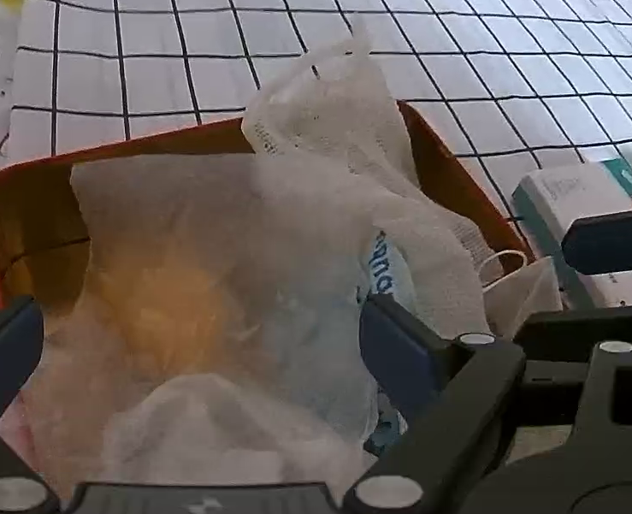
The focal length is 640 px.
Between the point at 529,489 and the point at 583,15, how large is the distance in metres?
0.536

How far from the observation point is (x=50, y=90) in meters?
0.310

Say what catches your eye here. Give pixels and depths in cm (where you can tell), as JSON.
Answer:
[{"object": "thin translucent wrapper", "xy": [200, 268]}, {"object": "red tin", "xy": [29, 182], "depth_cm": 21.2}]

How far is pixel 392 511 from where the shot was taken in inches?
2.41

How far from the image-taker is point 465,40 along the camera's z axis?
1.404ft

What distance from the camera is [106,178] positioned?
199mm

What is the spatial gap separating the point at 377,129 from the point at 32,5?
0.768 ft

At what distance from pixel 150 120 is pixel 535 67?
276mm

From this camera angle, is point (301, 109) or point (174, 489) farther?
point (301, 109)

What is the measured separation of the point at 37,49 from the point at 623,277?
1.095 feet

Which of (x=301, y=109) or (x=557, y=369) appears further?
(x=301, y=109)

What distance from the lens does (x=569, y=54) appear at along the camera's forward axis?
450 millimetres

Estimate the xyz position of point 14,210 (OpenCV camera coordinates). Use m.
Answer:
(-0.109, -0.015, 0.216)

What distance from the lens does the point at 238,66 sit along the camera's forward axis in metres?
0.361

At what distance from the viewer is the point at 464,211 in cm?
25.3

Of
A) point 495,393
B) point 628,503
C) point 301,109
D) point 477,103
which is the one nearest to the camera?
point 628,503

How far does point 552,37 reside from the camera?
1.511 feet

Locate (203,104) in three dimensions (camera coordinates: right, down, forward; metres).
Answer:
(-0.060, -0.082, 0.336)
